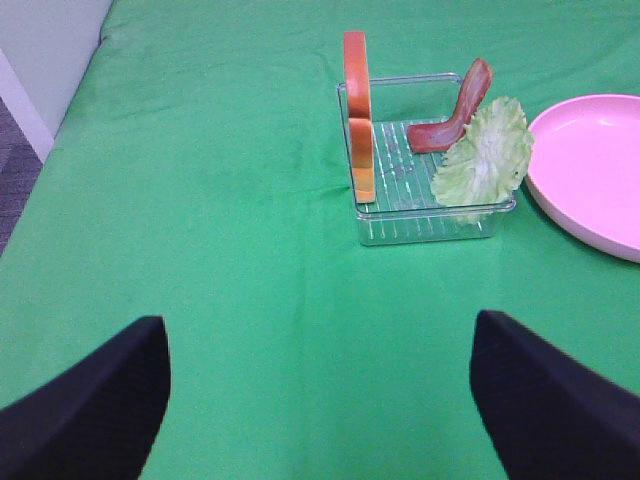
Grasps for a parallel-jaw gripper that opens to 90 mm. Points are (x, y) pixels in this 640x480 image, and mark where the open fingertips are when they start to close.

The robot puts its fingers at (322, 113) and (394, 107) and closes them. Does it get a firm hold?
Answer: Yes

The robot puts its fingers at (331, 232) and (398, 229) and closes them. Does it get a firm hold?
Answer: No

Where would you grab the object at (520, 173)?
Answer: [[434, 177], [472, 244]]

